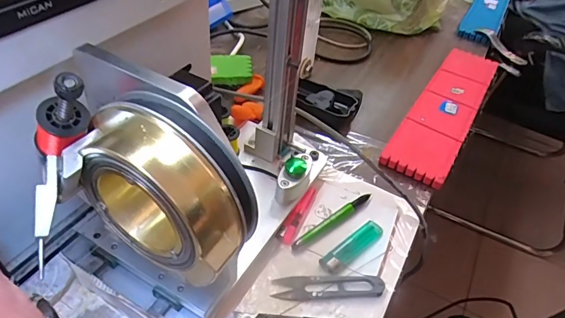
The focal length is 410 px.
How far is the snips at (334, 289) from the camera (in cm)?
38.4
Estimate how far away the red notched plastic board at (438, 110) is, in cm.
61.8
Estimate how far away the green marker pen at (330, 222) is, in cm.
44.0
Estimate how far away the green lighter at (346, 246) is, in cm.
42.4
